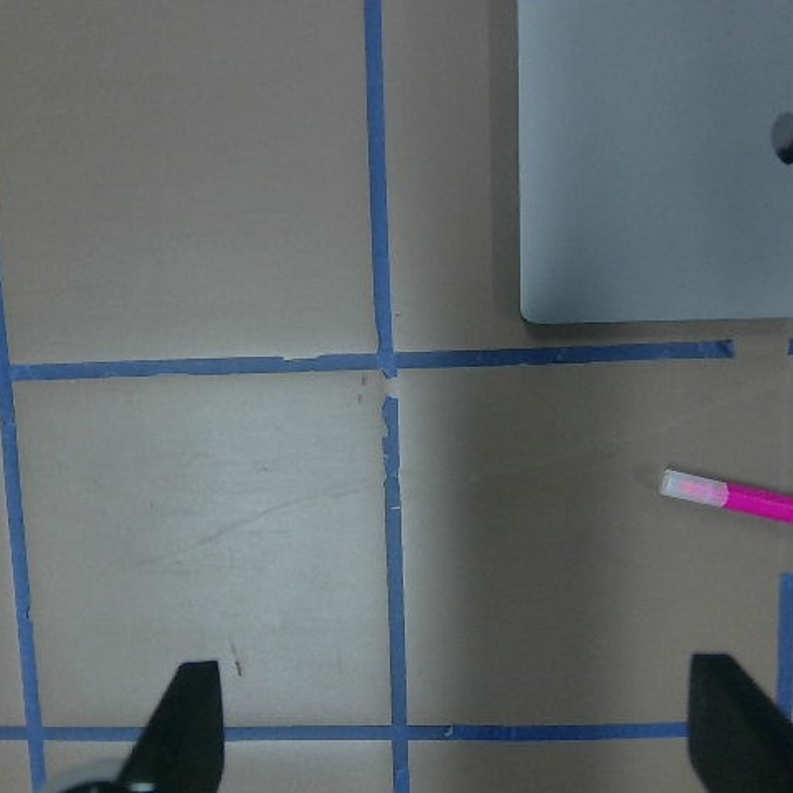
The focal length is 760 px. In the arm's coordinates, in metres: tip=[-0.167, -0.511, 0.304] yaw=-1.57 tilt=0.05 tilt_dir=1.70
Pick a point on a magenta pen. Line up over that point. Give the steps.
Magenta pen: pixel (770, 504)
Where the gripper would land: (438, 435)
Offset right in the picture ≈ 0.196 m
Offset up in the picture ≈ -0.040 m
Picture right, in the arm's axes = (cos(yaw), sin(yaw)) = (cos(-1.57), sin(-1.57)) = (0.001, -1.000)
Picture up, in the arm's axes = (-sin(yaw), cos(yaw)) = (1.000, 0.001)
Move = offset right × picture right + offset up × picture up = 0.196 × (0.001, -1.000) + (-0.040) × (1.000, 0.001) = (-0.040, -0.196) m
New position = tip + move = (-0.167, -0.511) + (-0.040, -0.196) = (-0.207, -0.707) m
Distance to move = √((-0.040)² + (-0.196)²) = 0.200 m
Lined up to begin with (within 0.02 m)? 0.200 ≥ 0.02, so no
